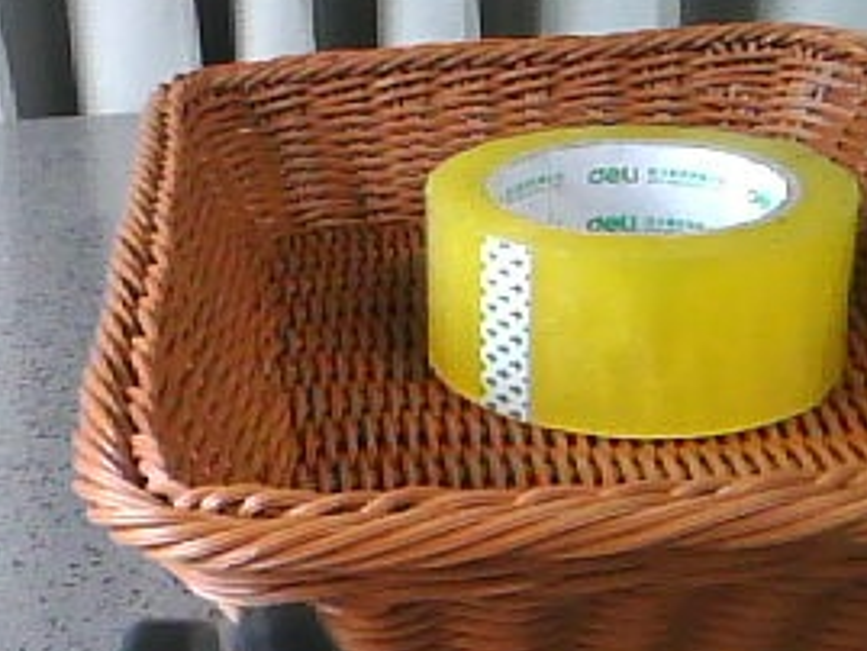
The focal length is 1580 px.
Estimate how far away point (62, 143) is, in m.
0.732
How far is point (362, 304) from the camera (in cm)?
50.6
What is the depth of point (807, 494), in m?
0.268
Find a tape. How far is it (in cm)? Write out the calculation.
Location: (630, 278)
Edge pixels: (430, 281), (849, 281)
Size in the image = 849 - 430 = 419 px
Physical size ≈ 10.8 cm
Distance = focal length × physical size / size in the image = 1580 × 10.8 / 419 = 40.7 cm
